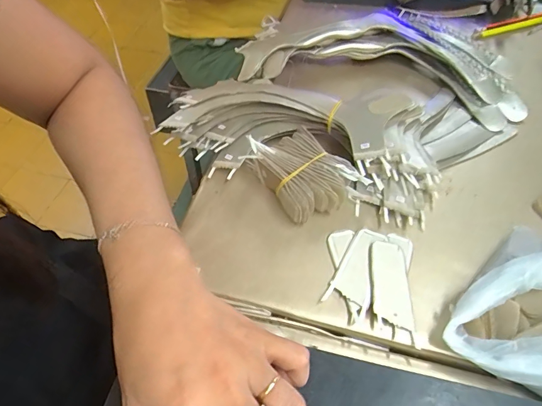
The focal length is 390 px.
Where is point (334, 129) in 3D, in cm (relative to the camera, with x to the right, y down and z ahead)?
(6.3, -7.4, 39.4)

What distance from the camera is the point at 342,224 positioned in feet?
1.155

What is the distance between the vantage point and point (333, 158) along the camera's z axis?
1.155ft

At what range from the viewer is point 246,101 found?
39.9 centimetres

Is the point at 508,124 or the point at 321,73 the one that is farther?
the point at 321,73

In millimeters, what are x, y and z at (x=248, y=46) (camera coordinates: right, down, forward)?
(-29, -206, 515)

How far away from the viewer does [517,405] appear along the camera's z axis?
0.244m

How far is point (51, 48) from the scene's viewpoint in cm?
27.5

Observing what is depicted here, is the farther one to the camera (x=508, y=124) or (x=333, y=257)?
(x=508, y=124)

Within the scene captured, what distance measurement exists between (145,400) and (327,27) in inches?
16.94

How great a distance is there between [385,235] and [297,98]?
16.3 centimetres

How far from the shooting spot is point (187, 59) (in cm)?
76.4

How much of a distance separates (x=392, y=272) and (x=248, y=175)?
162 millimetres

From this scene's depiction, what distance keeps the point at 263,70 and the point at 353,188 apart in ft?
0.618

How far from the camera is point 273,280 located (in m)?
0.317

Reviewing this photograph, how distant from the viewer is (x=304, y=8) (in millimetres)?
635

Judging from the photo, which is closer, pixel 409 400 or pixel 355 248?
pixel 409 400

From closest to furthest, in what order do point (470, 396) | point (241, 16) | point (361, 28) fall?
1. point (470, 396)
2. point (361, 28)
3. point (241, 16)

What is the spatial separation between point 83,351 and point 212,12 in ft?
1.877

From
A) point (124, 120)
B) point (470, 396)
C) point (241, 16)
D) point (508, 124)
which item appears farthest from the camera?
point (241, 16)

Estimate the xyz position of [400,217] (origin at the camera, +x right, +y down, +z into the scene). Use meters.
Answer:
(0.115, 0.013, 0.348)

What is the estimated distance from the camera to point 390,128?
0.368m

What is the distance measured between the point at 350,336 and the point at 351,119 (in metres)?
0.207
